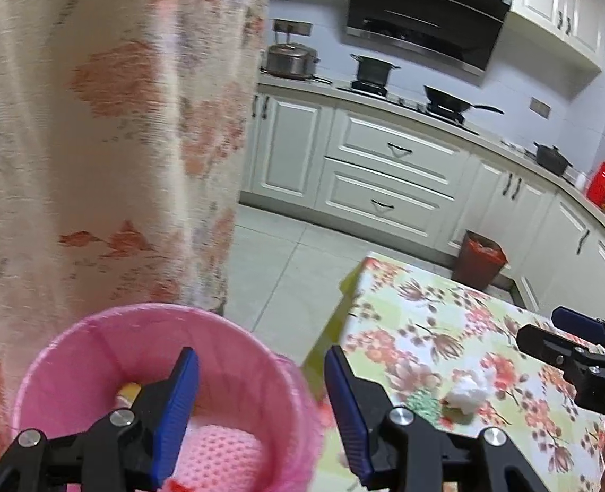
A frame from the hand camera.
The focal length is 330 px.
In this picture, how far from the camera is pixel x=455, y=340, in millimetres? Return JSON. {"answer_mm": 442}
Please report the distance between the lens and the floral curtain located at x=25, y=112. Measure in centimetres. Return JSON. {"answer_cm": 15.8}
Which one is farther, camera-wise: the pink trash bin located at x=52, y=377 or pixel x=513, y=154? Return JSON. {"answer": "pixel x=513, y=154"}
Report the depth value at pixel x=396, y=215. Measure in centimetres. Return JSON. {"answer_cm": 176.5}
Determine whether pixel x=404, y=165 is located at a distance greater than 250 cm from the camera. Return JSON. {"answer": false}
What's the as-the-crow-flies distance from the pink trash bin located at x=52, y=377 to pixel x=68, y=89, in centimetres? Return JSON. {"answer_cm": 24.9}
